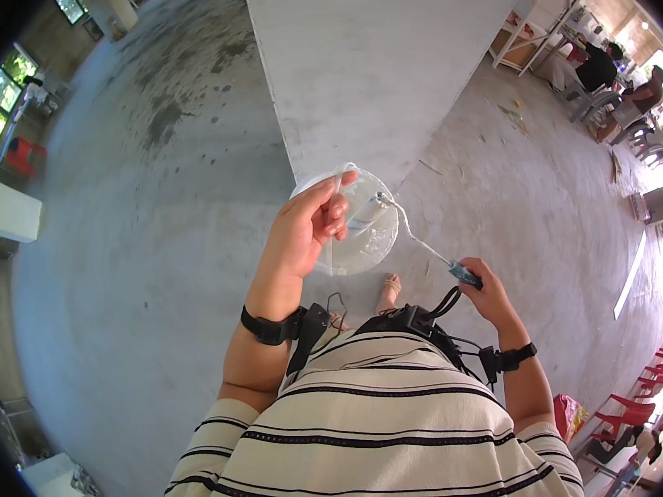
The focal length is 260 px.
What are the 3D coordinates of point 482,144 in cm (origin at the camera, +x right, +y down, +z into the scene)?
(111.8, -78.5, 155.5)

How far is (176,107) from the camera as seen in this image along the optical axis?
158.6cm

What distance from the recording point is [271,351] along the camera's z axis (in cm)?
29.4

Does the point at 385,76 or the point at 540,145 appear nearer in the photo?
the point at 385,76

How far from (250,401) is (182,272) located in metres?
1.470

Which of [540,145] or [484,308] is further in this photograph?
[540,145]

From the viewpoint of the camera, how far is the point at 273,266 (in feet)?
0.869

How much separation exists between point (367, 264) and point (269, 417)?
277 mm

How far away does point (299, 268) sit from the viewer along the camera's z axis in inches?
11.14

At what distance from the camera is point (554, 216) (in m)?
1.459

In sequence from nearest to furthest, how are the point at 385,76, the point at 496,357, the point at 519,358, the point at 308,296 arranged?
the point at 519,358 < the point at 496,357 < the point at 385,76 < the point at 308,296

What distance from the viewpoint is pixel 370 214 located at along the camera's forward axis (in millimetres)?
370

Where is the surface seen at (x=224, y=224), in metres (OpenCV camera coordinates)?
(-0.697, -0.155, 1.553)

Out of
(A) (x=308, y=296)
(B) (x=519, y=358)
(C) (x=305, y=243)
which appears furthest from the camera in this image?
(A) (x=308, y=296)

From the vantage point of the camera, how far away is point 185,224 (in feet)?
4.843

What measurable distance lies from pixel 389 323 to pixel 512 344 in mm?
236

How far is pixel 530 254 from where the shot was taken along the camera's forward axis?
4.662 feet

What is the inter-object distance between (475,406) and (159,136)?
2.278 meters

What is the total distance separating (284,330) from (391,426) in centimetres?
16.8

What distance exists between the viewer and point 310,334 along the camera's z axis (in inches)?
11.67

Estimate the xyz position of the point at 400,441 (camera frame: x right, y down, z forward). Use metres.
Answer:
(0.055, 0.159, 0.160)

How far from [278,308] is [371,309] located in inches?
48.60

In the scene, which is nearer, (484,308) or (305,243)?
(305,243)
